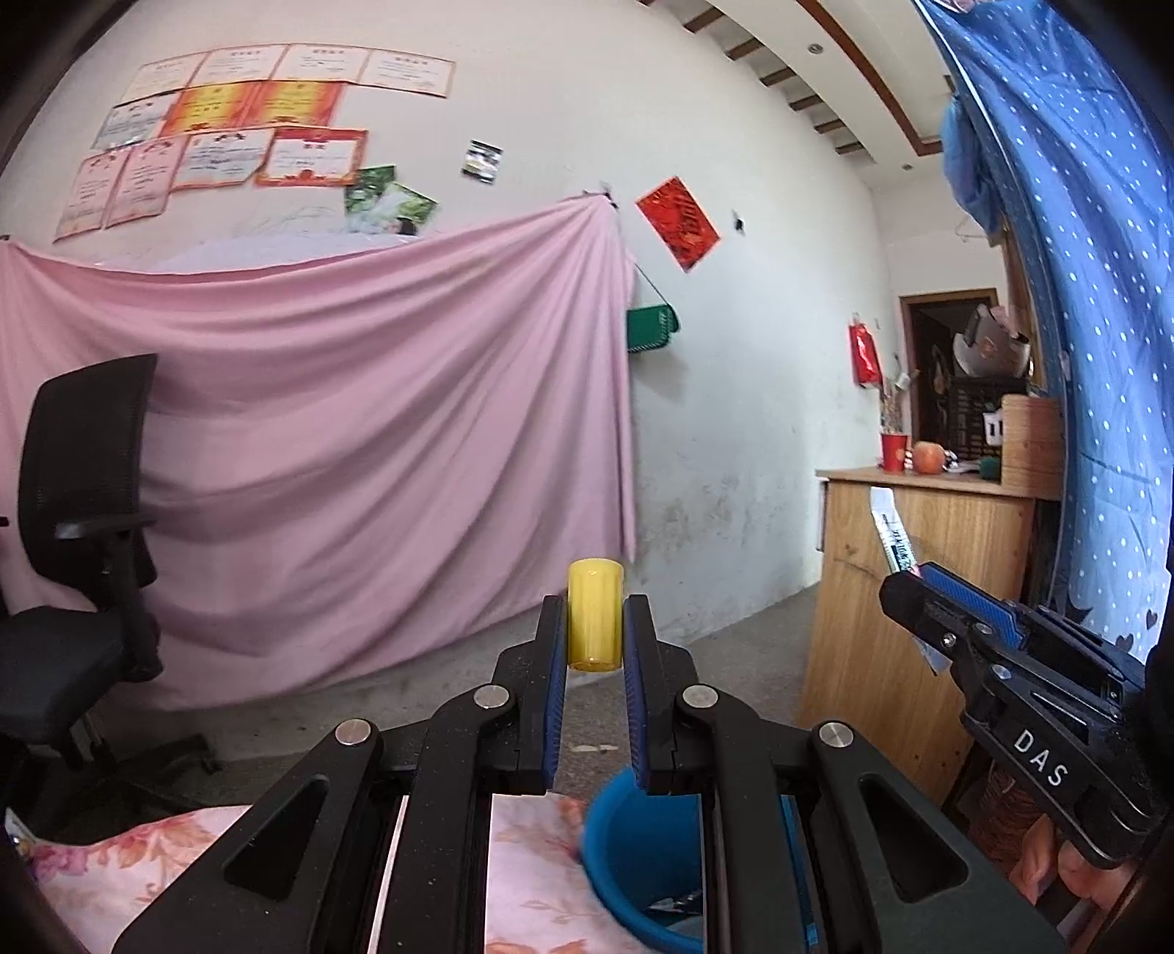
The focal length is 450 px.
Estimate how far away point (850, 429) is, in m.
2.369
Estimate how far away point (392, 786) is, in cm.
6.1
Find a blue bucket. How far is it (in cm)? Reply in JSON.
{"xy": [639, 830], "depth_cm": 34.6}
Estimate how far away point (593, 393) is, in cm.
120.5
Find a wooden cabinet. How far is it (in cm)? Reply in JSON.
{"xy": [856, 636], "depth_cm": 69.3}
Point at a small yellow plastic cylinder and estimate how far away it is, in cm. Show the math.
Position in the image: (595, 617)
Edge pixels: (595, 558), (595, 672)
Apparent size = 672 − 558 = 114 px
Real size ≈ 3.0 cm
Depth = focal length × real size ÷ apparent size = 450 × 3.0 ÷ 114 = 11.8 cm
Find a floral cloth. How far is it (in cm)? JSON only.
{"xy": [536, 867], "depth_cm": 22.5}
